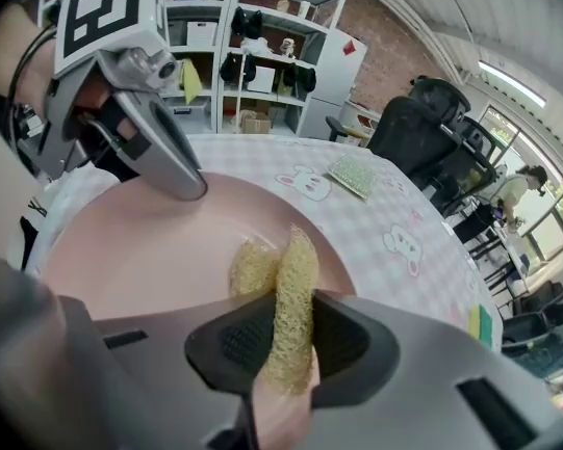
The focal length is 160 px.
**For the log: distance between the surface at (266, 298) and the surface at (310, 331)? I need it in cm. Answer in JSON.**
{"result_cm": 4}

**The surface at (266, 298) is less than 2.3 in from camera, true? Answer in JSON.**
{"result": false}

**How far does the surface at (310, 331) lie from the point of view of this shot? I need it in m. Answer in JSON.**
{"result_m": 0.09}

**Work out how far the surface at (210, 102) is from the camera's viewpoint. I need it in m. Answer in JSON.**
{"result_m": 1.23}

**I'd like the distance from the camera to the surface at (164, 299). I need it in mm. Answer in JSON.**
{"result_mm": 111}

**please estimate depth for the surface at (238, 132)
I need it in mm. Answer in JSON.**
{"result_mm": 1511}

